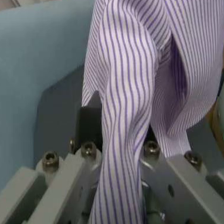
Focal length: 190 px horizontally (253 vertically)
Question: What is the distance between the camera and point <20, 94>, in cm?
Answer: About 75.6 centimetres.

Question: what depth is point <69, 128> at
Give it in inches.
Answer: About 27.2 inches.

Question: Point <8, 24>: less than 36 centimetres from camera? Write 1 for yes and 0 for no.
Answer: 0

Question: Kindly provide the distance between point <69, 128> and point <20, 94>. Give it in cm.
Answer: About 25.8 centimetres.

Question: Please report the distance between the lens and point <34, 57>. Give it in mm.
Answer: About 725 millimetres.

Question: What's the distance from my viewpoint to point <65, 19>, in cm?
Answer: About 68.0 centimetres.

